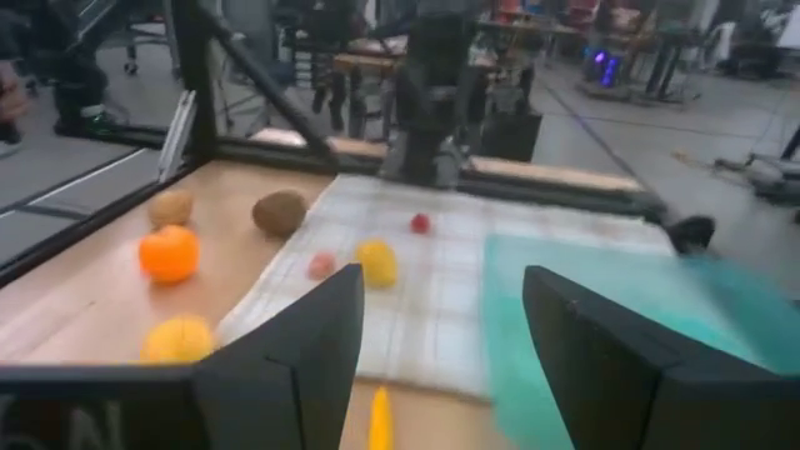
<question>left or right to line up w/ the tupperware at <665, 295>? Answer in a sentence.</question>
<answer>To reach the tupperware at <665, 295>, the hand has to go right.</answer>
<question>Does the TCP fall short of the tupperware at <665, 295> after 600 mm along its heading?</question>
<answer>no</answer>
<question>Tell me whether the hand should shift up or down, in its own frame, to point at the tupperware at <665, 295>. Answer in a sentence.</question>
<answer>In the gripper's frame, pointing straight at the tupperware at <665, 295> requires the gripper to move down.</answer>
